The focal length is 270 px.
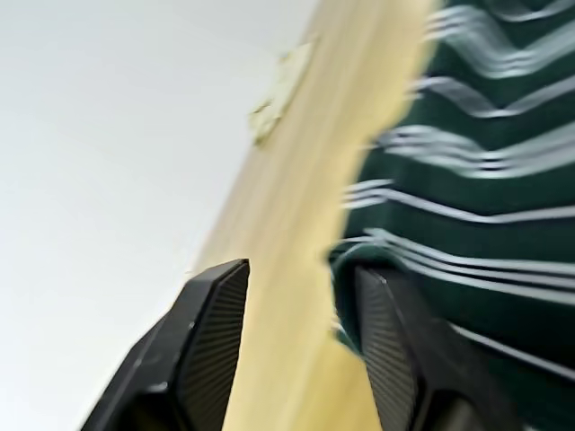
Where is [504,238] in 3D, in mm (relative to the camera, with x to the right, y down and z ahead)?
(74, 2, 94)

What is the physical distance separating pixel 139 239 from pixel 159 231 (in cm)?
3.5

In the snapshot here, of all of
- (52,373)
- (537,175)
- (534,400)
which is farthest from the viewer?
(52,373)

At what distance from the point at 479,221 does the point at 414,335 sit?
0.223 ft

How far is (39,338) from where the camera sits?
0.431 metres

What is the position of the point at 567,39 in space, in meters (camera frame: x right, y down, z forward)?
(0.129, -0.090, 0.122)

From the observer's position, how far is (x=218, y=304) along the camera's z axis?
0.063 meters

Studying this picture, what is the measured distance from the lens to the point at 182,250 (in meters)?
0.525

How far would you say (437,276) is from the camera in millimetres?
89

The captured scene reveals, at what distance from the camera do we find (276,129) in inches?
18.03

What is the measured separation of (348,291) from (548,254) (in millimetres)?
53

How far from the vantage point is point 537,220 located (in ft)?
0.327

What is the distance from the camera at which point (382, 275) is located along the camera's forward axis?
0.068 m

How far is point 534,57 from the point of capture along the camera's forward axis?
13.2cm

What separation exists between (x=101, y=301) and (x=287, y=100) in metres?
0.467

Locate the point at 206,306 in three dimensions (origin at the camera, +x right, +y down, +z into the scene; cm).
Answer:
(-1.9, 1.6, 5.9)

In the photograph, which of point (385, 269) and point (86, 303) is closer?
point (385, 269)

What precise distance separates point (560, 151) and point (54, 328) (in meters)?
0.622

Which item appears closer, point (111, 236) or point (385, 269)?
point (385, 269)

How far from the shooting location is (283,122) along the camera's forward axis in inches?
17.26

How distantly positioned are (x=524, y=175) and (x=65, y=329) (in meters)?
0.602

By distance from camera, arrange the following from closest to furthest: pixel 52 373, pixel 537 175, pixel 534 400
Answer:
pixel 534 400 < pixel 537 175 < pixel 52 373

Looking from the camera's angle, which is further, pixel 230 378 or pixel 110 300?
pixel 110 300
